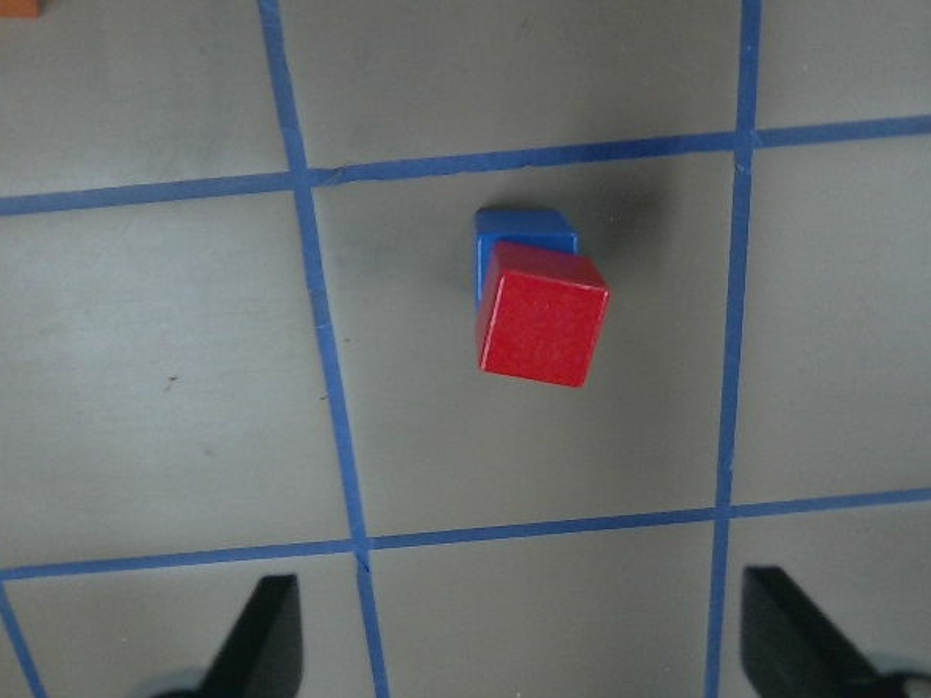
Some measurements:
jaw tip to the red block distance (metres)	0.17
